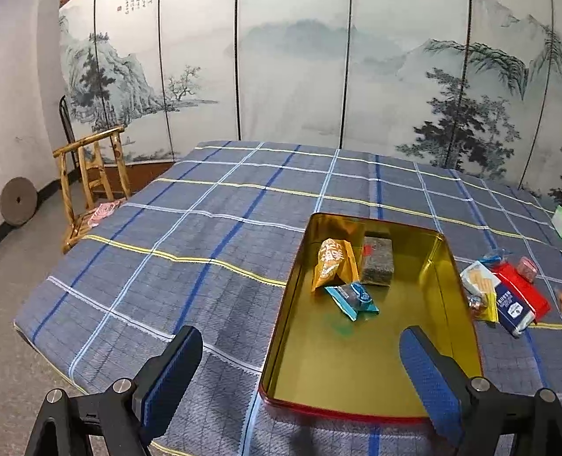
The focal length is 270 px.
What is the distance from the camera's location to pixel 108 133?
41.54 inches

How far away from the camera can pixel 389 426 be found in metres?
0.164

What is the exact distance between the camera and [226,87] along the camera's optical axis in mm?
1171

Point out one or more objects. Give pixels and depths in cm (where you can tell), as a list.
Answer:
- gold tin (286, 308)
- orange packet (334, 261): 28.2 cm
- wooden chair (93, 185): 109.4 cm
- blue-and-white packet (512, 310): 22.8 cm
- grey-green block (377, 259): 29.4 cm
- teal packet (354, 301): 25.3 cm

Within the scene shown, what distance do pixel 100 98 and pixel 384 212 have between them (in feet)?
6.095

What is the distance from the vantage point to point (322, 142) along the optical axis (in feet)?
3.939

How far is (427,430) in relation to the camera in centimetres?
15.4

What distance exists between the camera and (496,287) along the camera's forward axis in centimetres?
26.1

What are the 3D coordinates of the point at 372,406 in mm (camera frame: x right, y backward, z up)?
(75, -182, -149)

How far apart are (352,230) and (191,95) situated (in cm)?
129.3

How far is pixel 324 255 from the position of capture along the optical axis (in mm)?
290

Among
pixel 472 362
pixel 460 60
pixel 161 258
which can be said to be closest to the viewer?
pixel 472 362

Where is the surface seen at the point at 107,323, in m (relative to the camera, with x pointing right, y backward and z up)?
(-0.204, -0.253, -0.103)

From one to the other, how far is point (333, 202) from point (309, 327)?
25.6cm

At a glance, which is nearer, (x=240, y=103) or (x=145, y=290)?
(x=145, y=290)

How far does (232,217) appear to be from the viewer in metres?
0.421

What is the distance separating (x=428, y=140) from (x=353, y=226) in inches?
38.08

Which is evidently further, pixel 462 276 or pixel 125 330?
pixel 462 276
